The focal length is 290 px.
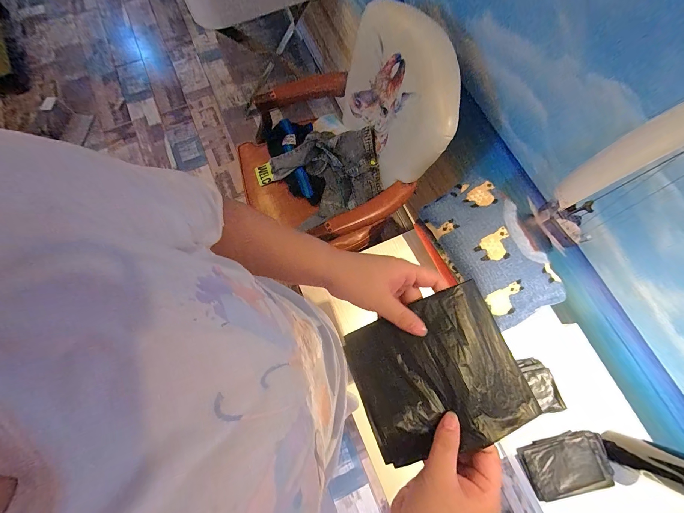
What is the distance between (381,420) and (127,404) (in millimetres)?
224

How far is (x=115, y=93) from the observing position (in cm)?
149.1

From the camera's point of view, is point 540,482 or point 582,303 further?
point 582,303

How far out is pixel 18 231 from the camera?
157 millimetres

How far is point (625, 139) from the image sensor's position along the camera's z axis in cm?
50.1

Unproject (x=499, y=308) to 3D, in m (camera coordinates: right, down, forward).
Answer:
(0.337, 0.110, 0.614)

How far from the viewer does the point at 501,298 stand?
615 millimetres

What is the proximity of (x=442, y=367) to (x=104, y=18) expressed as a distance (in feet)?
7.048

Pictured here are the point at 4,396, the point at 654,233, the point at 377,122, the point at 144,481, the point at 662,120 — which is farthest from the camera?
the point at 377,122

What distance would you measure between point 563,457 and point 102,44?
2296 millimetres

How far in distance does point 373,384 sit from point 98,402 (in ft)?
0.769

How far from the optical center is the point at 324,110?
3.717 feet

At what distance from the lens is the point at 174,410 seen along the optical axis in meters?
0.183

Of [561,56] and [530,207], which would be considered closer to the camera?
[561,56]

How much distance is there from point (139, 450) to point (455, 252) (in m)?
0.618

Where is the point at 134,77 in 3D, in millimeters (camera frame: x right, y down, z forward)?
(-1162, -998, 1607)

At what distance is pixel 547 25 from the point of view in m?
0.591

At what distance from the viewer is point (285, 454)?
8.50 inches

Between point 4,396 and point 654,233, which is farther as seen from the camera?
point 654,233

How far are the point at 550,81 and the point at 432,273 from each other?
0.601 meters

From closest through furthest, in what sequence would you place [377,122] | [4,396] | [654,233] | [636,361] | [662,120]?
[4,396] → [662,120] → [654,233] → [636,361] → [377,122]

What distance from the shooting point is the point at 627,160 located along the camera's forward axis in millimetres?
513

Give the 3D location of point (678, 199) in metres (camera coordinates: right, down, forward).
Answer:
(0.556, -0.094, 0.476)
